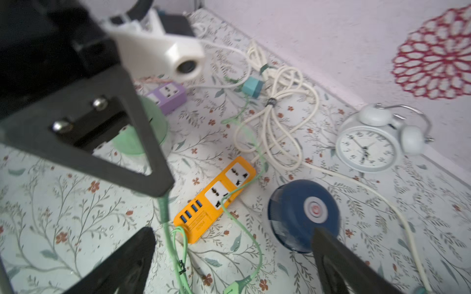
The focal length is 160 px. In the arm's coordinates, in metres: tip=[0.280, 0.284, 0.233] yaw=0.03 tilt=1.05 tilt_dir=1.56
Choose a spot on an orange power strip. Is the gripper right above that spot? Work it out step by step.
Orange power strip: at (200, 213)
Going straight down, the gripper lands at: (224, 253)
Gap right in the image ≈ -0.043 m
Gap up in the image ≈ 0.050 m
Image right, in the arm's axes = (cos(yaw), sin(yaw)) = (cos(0.03), sin(0.03)) = (1.000, 0.030)
Image up, in the arm's axes = (-sin(yaw), cos(yaw)) = (-0.030, 1.000)
Move = gap right × image right + gap up × image up = -0.043 × (1.000, 0.030) + 0.050 × (-0.030, 1.000) = (-0.044, 0.049) m
Target = tip + move = (0.280, 0.284) + (-0.044, 0.049) = (0.236, 0.333) m
Distance to move = √((-0.044)² + 0.049²) = 0.066 m
Lined up (within 0.02 m)? 0.066 ≥ 0.02, so no
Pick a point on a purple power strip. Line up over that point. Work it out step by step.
Purple power strip: at (169, 95)
Going straight down, the gripper lands at: (224, 253)
Gap right in the image ≈ -0.138 m
Gap up in the image ≈ 0.282 m
Image right, in the arm's axes = (cos(yaw), sin(yaw)) = (cos(0.03), sin(0.03)) = (1.000, 0.030)
Image up, in the arm's axes = (-sin(yaw), cos(yaw)) = (-0.030, 1.000)
Move = gap right × image right + gap up × image up = -0.138 × (1.000, 0.030) + 0.282 × (-0.030, 1.000) = (-0.146, 0.278) m
Target = tip + move = (0.280, 0.284) + (-0.146, 0.278) = (0.134, 0.562) m
Distance to move = √((-0.146)² + 0.278²) = 0.314 m
Already lined up (within 0.02 m)? 0.314 ≥ 0.02, so no
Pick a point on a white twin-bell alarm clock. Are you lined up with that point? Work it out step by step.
White twin-bell alarm clock: at (376, 137)
Going straight down, the gripper lands at: (224, 253)
Gap right in the image ≈ 0.273 m
Gap up in the image ≈ 0.170 m
Image right, in the arm's axes = (cos(yaw), sin(yaw)) = (cos(0.03), sin(0.03)) = (1.000, 0.030)
Image up, in the arm's axes = (-sin(yaw), cos(yaw)) = (-0.030, 1.000)
Move = gap right × image right + gap up × image up = 0.273 × (1.000, 0.030) + 0.170 × (-0.030, 1.000) = (0.268, 0.178) m
Target = tip + move = (0.280, 0.284) + (0.268, 0.178) = (0.548, 0.462) m
Distance to move = √(0.268² + 0.178²) = 0.322 m
Lined up (within 0.02 m)? 0.322 ≥ 0.02, so no
